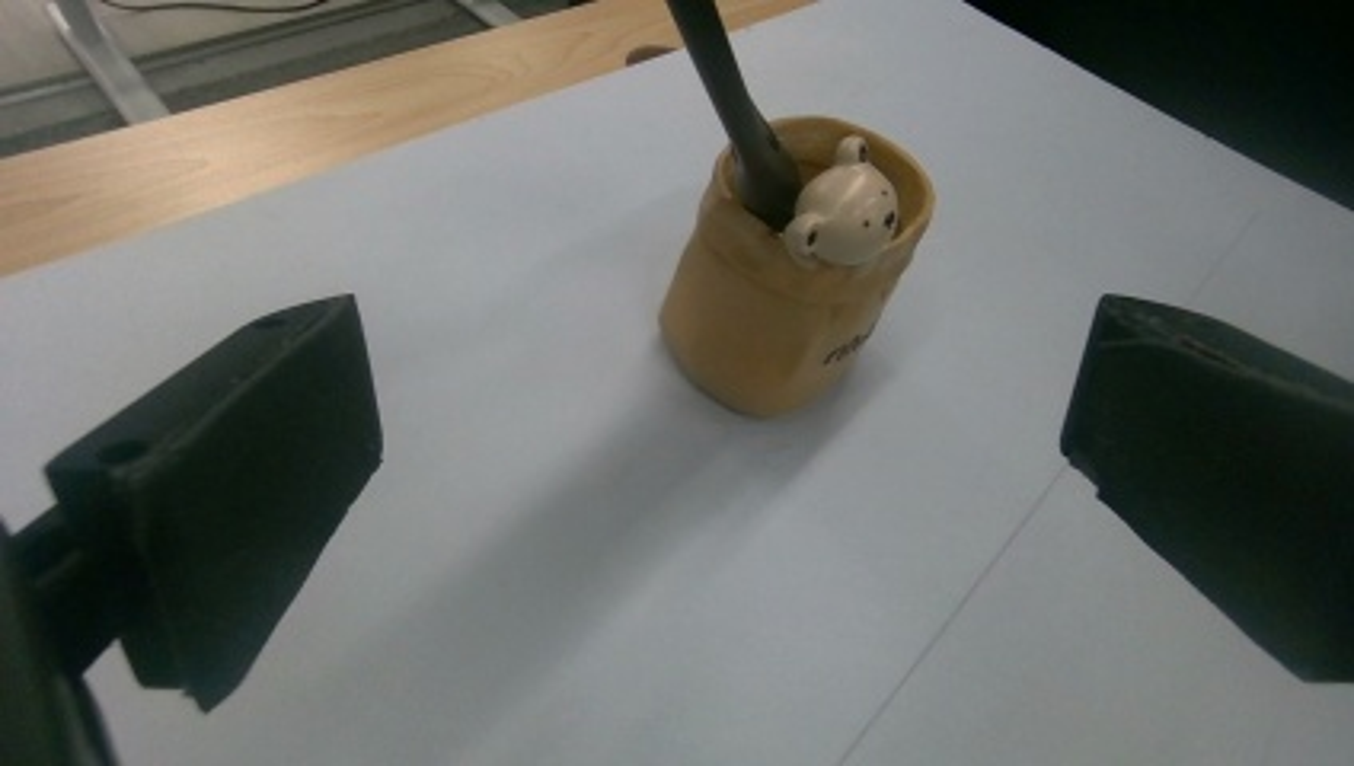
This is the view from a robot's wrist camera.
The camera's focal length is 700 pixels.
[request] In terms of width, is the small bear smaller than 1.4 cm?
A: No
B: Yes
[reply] A
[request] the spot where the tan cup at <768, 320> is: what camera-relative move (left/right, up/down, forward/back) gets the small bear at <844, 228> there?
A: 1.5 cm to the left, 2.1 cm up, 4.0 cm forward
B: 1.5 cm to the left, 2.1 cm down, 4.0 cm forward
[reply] B
